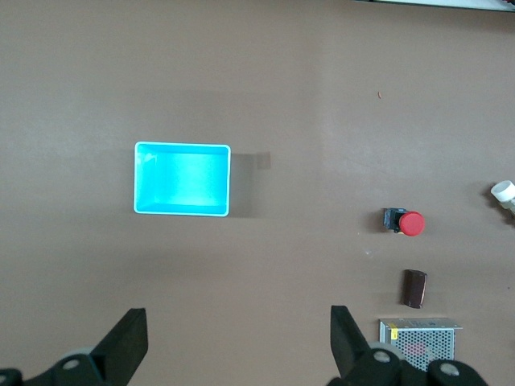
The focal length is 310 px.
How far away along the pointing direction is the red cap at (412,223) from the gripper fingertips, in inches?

12.0 inches

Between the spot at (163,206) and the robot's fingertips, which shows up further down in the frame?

the robot's fingertips

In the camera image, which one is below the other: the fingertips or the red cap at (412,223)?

the fingertips

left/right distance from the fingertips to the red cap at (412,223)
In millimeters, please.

240 millimeters right

